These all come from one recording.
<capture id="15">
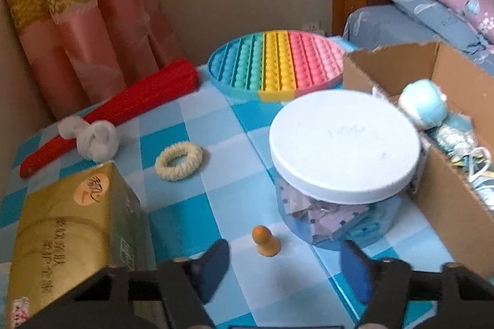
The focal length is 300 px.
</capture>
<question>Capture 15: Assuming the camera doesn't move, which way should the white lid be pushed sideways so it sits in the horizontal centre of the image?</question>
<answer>left</answer>
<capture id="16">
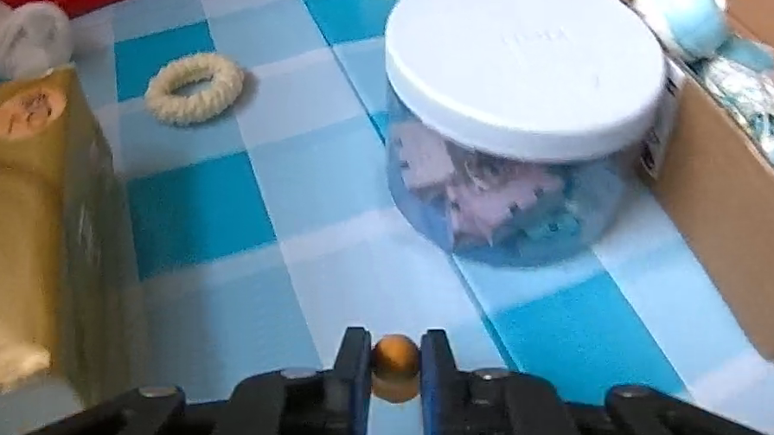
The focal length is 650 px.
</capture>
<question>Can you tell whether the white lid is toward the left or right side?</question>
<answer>right</answer>
